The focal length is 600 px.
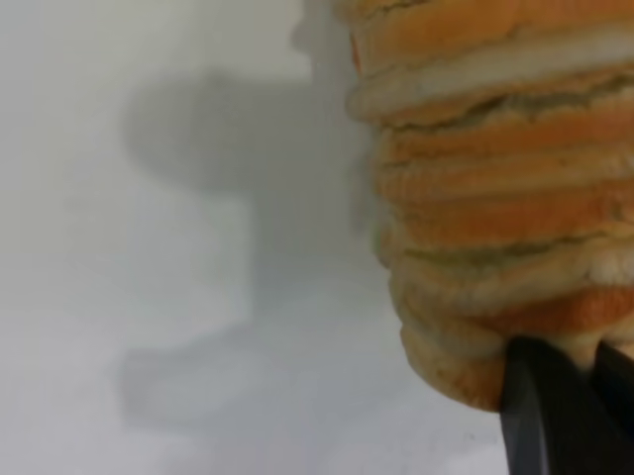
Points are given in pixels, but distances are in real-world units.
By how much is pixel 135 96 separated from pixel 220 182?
0.106 ft

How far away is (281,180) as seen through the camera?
174 mm

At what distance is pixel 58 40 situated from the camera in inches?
6.44

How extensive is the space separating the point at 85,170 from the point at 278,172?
2.10 inches

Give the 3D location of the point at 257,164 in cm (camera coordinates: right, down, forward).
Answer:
(-1.9, -2.3, 17.3)

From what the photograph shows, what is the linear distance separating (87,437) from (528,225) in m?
0.145

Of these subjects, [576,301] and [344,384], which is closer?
[576,301]

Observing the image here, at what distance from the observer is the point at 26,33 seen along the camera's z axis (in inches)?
6.41

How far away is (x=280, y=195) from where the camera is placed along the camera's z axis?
0.175 meters

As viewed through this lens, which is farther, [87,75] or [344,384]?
[344,384]

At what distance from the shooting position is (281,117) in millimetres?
171

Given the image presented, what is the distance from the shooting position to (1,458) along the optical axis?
183 mm

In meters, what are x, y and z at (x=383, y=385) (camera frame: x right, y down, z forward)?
(0.019, 0.044, 0.188)

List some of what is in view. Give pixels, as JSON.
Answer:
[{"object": "bread", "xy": [495, 197]}]

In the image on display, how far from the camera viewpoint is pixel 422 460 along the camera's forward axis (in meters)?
0.193

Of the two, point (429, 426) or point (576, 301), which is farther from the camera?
point (429, 426)

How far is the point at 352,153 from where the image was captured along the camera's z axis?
17.4cm

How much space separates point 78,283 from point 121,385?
0.033m
